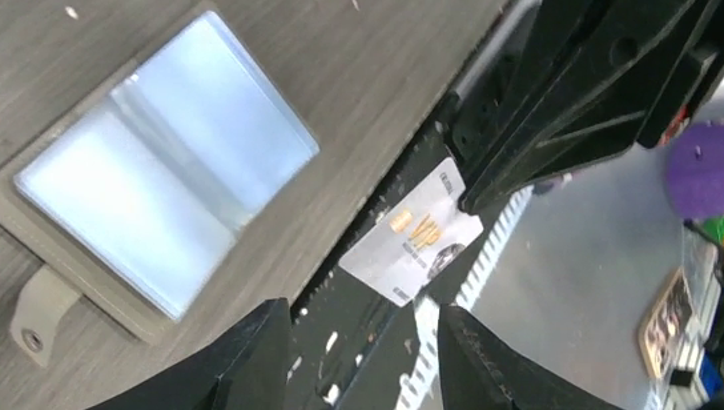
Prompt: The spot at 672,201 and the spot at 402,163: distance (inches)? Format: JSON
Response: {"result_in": 19.9}

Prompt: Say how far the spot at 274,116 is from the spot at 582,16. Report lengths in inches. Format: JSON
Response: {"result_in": 7.1}

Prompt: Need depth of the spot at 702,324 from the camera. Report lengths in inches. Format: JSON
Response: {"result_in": 31.1}

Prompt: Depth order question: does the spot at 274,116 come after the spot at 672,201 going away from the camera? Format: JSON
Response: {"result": false}

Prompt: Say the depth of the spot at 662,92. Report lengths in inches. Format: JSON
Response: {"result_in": 8.5}

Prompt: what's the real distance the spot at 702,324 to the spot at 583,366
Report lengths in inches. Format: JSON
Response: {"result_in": 13.3}

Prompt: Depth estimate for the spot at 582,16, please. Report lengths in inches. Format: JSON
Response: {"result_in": 7.8}

